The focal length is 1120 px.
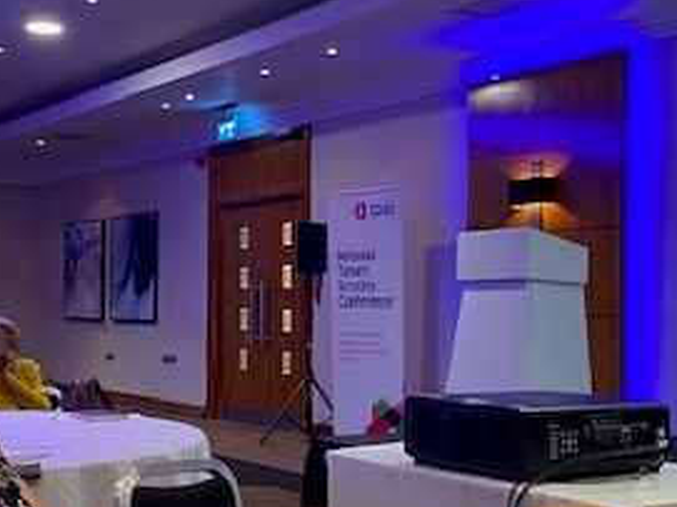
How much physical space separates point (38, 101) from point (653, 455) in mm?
9846

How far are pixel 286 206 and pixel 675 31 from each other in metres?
4.63

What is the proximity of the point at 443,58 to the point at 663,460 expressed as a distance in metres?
5.89

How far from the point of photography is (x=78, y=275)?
14.4 meters

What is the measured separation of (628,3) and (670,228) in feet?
4.52

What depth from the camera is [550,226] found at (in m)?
7.54

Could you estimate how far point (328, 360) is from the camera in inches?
390

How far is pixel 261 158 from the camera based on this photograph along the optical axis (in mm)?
10989

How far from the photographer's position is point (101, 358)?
13.9m

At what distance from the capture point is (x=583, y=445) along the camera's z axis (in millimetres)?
2734

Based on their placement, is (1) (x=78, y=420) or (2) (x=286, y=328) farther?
(2) (x=286, y=328)

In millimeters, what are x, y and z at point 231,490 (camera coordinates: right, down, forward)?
(-202, 446, 2087)

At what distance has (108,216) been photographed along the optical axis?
13745mm

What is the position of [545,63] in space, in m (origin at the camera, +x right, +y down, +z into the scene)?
(1.41, -1.29, 7.80)

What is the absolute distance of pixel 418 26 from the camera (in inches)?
292

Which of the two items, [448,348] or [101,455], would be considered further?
[448,348]

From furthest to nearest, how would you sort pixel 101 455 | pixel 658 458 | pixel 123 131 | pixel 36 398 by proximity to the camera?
pixel 123 131
pixel 36 398
pixel 101 455
pixel 658 458

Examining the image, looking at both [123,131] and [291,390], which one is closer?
[291,390]

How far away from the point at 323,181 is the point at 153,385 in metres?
3.84

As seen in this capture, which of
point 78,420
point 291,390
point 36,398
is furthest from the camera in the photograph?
point 291,390

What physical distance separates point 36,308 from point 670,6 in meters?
11.0

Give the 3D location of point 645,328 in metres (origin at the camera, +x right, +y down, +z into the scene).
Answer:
(1.90, 0.47, 7.02)

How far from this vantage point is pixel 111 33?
871 centimetres
